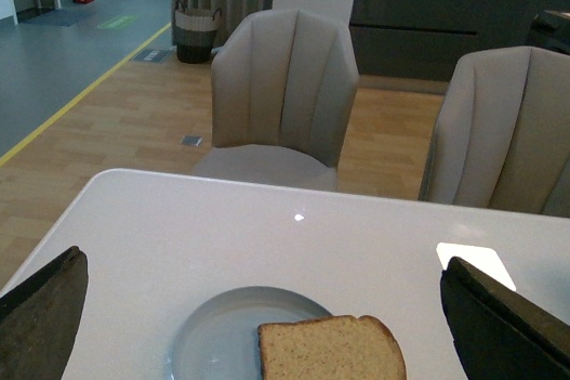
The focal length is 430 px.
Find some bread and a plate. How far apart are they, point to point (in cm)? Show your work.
Bread: at (333, 369), depth ~ 42.4 cm
Plate: at (217, 379), depth ~ 45.1 cm
Gap in the image plane ~ 11.7 cm
Depth gap = 45.1 - 42.4 = 2.7 cm
Distance = sqrt(gap in the image plane**2 + depth gap**2) = sqrt(11.7**2 + 2.7**2) = 12.0 cm
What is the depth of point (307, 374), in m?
0.43
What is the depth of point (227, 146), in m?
1.30
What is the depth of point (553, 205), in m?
1.05
